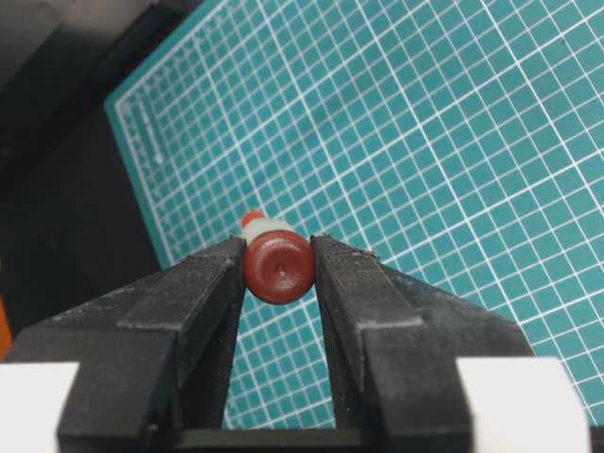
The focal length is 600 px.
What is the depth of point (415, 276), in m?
0.280
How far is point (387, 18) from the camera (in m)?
0.290
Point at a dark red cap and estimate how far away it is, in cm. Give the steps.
Pixel: (279, 259)
Endpoints: (279, 230), (279, 304)
Span in the image = 304 - 230 = 74 px
Actual span ≈ 1.8 cm
Depth = focal length · actual span / span in the image = 600 · 1.8 / 74 = 14.6 cm
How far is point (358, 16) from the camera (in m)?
0.299
